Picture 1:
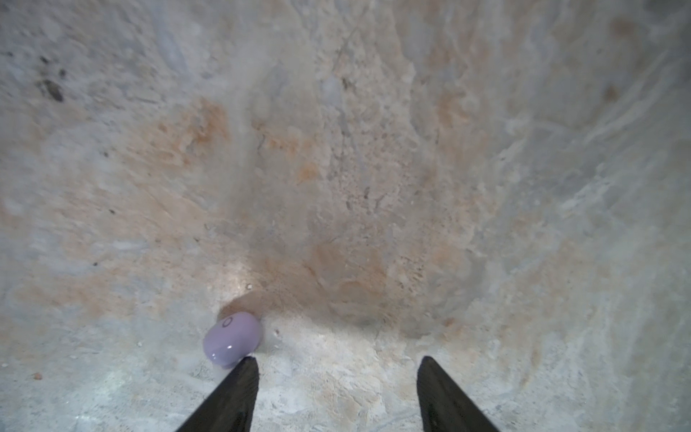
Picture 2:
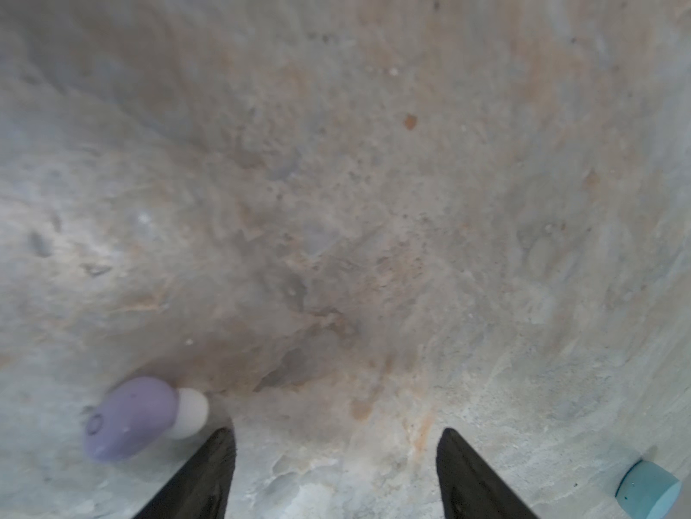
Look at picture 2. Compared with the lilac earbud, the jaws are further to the right in the image.
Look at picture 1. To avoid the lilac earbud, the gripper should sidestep right.
